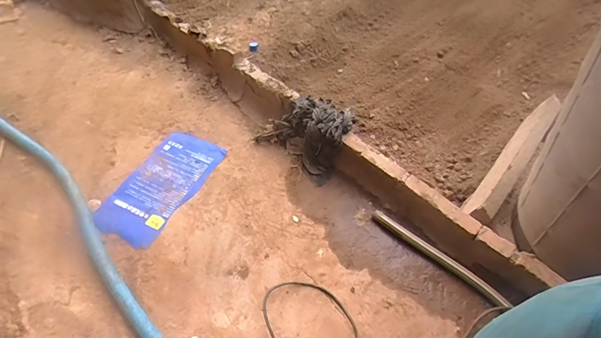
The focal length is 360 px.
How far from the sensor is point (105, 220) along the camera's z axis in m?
1.12

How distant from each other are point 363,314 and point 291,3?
2.34 meters

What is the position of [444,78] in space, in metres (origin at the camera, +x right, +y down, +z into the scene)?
(0.871, -0.549, 2.185)

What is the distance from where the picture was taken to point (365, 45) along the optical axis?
2.37 metres

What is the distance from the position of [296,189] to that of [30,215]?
0.83 m

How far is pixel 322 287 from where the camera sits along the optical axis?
100.5 cm

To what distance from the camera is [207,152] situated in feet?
4.35

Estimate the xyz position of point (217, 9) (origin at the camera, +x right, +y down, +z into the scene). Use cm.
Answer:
(-57.5, -111.2, 251.4)

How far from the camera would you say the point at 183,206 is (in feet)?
3.87

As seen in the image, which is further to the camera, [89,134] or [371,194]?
[89,134]

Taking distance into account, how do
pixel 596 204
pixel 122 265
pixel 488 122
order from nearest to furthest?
pixel 596 204
pixel 122 265
pixel 488 122

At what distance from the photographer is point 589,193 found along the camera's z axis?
0.87 meters

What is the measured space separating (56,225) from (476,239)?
1.27 meters

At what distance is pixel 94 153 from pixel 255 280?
79.3 centimetres

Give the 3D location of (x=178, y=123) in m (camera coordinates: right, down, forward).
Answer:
(-0.486, -0.182, 1.434)

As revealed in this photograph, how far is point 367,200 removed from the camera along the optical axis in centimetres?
121.1

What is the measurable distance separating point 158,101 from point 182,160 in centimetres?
37.9

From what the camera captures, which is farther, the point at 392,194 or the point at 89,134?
the point at 89,134

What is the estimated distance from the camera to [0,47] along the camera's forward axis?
185.7cm

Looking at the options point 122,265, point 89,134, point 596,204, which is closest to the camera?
point 596,204

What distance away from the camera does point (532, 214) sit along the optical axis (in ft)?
3.64

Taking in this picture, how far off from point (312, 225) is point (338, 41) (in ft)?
5.13

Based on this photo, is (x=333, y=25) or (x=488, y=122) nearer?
(x=488, y=122)
